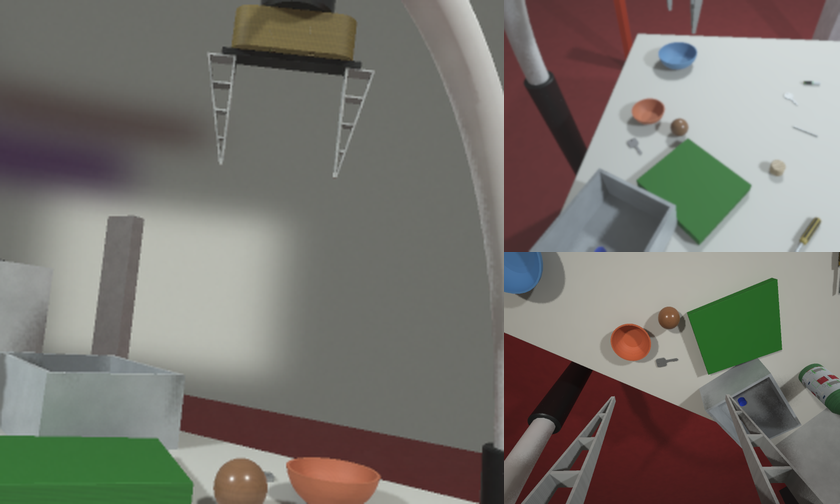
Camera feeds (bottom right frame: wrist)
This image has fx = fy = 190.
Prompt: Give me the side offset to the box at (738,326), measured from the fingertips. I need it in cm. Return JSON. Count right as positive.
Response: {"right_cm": 14.9}

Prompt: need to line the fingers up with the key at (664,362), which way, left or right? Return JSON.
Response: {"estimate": "left"}

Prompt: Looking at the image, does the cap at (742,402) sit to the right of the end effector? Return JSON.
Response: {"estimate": true}

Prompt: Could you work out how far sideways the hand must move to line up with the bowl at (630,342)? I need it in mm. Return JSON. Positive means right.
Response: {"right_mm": -89}

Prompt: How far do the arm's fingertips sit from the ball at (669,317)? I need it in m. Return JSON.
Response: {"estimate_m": 0.247}

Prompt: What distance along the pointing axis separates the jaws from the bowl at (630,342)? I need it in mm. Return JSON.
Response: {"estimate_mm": 286}

